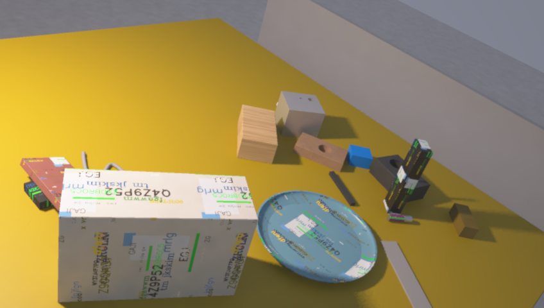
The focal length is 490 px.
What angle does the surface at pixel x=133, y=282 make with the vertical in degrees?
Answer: 0 degrees
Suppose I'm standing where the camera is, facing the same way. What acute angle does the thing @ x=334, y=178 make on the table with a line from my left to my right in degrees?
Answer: 69 degrees
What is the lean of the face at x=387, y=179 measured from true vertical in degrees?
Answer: 0 degrees
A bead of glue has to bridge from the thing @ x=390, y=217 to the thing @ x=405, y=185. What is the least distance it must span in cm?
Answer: 0.6 centimeters
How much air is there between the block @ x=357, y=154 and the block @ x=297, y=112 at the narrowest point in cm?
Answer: 7.8 centimeters
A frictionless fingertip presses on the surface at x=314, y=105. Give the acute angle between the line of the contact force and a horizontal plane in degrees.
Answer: 90 degrees
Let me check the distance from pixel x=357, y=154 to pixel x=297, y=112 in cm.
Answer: 16.1 centimeters
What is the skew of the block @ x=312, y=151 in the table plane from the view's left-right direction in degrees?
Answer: 19 degrees
